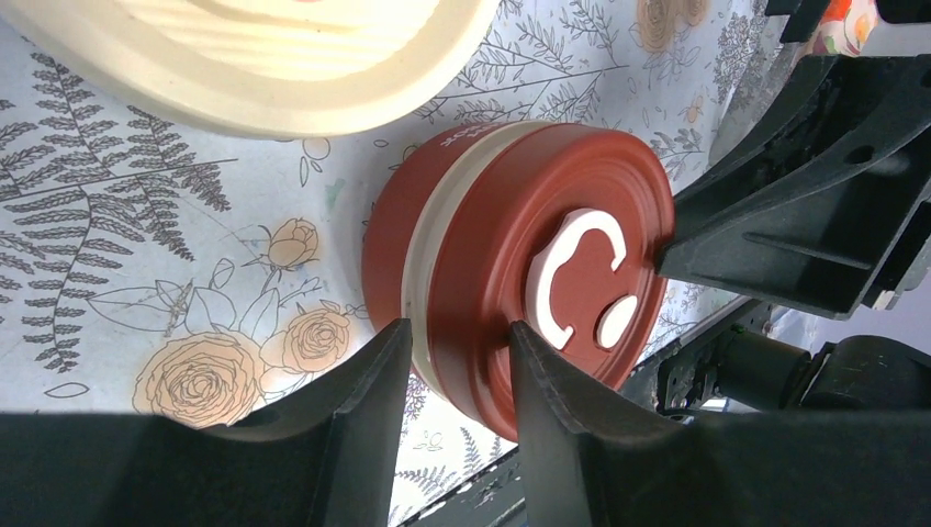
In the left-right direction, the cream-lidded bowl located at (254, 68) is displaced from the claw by 4 cm left.
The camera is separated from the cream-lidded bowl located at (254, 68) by 9 cm.
